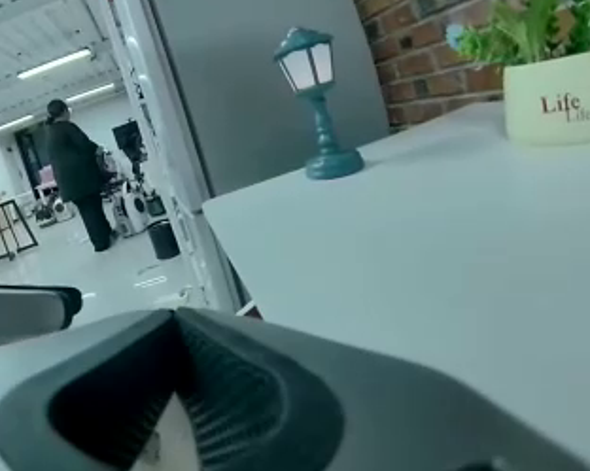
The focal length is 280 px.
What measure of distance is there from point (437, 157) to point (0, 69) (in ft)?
13.045

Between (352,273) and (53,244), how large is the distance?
3.599m

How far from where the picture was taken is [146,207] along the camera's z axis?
2.697 metres

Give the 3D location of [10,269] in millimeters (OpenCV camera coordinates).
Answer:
(-2792, 540, 2000)

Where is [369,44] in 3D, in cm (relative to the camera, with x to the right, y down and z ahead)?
(23.8, -48.9, 70.4)

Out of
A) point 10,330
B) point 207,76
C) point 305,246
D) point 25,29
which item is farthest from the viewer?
point 25,29

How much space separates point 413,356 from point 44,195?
12.674 ft

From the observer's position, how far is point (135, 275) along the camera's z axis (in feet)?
5.674

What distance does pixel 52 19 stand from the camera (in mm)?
1702

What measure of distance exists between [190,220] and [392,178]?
0.424 metres

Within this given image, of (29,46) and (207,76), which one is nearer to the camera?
(207,76)

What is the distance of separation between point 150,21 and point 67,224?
3.563 meters

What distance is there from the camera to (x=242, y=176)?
1.885 ft

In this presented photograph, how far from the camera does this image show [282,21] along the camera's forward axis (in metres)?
0.518

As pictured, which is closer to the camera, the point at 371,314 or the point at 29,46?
the point at 371,314

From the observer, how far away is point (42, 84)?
204.2cm

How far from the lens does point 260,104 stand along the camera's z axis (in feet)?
1.795

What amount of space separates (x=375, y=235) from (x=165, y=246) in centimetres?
192.5

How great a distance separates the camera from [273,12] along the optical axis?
1.650 ft

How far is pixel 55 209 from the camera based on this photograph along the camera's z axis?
8.826 feet

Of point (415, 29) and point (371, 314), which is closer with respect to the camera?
point (371, 314)

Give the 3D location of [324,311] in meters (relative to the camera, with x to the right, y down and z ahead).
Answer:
(0.016, 0.040, 0.163)

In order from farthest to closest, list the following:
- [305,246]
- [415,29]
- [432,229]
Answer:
[415,29], [305,246], [432,229]
